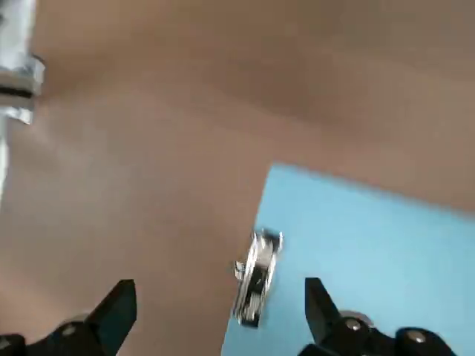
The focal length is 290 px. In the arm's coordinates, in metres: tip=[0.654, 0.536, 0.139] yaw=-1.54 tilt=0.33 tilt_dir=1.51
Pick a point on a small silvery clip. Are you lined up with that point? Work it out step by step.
Small silvery clip: pixel (253, 274)
Going straight down, the gripper lands at: (273, 224)
Error right in the image ≈ -0.019 m
Error up in the image ≈ -0.051 m
Image right, in the arm's axes = (cos(yaw), sin(yaw)) = (cos(-1.54), sin(-1.54)) = (0.031, -1.000)
Image up, in the arm's axes = (-sin(yaw), cos(yaw)) = (1.000, 0.031)
Move = error right × image right + error up × image up = -0.019 × (0.031, -1.000) + (-0.051) × (1.000, 0.031) = (-0.052, 0.017) m
New position = tip + move = (0.654, 0.536) + (-0.052, 0.017) = (0.602, 0.553) m
Length of the move = √((-0.052)² + 0.017²) = 0.055 m
Lined up (within 0.02 m)? 0.055 ≥ 0.02, so no
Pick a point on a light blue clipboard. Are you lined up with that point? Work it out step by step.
Light blue clipboard: pixel (391, 256)
Going straight down, the gripper lands at: (273, 224)
Error right in the image ≈ 0.103 m
Error up in the image ≈ -0.021 m
Image right, in the arm's axes = (cos(yaw), sin(yaw)) = (cos(-1.54), sin(-1.54)) = (0.031, -1.000)
Image up, in the arm's axes = (-sin(yaw), cos(yaw)) = (1.000, 0.031)
Move = error right × image right + error up × image up = 0.103 × (0.031, -1.000) + (-0.021) × (1.000, 0.031) = (-0.018, -0.104) m
New position = tip + move = (0.654, 0.536) + (-0.018, -0.104) = (0.636, 0.432) m
Length of the move = √((-0.018)² + (-0.104)²) = 0.106 m
Lined up (within 0.02 m)? 0.106 ≥ 0.02, so no
